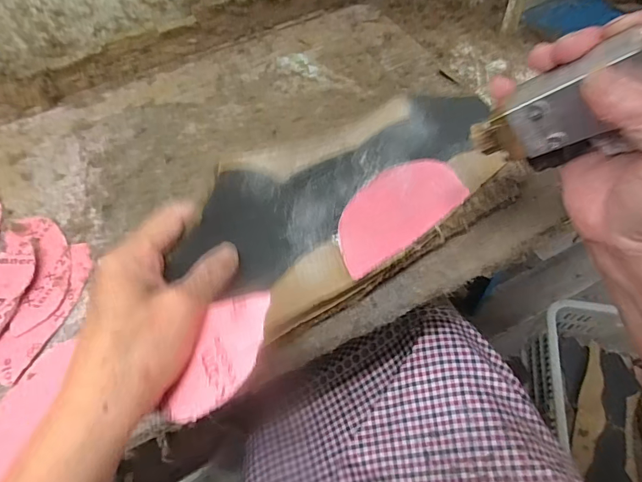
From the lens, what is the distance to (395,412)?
0.486m

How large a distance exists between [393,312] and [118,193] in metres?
0.305

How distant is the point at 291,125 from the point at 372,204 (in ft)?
0.633

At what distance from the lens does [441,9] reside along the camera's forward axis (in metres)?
0.576

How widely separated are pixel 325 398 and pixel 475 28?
1.763 ft

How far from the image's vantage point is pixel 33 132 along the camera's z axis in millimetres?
505

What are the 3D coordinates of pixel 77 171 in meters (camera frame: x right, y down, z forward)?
(-0.273, -0.078, 0.460)

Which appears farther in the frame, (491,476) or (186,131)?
(186,131)

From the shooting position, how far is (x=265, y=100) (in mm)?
502

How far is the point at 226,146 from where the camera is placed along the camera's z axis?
45.9cm

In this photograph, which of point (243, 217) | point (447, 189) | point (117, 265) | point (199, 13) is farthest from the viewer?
point (199, 13)

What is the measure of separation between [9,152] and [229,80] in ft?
0.902

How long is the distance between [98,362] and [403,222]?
0.771 ft

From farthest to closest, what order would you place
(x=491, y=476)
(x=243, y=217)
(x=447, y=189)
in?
1. (x=491, y=476)
2. (x=447, y=189)
3. (x=243, y=217)

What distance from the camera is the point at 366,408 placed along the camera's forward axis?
0.519 metres

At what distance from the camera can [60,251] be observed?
395 millimetres

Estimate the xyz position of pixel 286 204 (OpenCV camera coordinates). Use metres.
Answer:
(-0.025, -0.026, 0.292)

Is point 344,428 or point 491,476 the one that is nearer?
point 491,476

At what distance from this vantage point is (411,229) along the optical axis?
0.338 meters

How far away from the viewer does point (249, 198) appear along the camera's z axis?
10.80 inches

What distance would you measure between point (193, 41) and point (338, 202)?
381 millimetres

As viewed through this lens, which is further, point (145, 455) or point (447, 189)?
point (145, 455)

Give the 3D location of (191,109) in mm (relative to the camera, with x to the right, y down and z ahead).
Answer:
(-159, -161, 502)
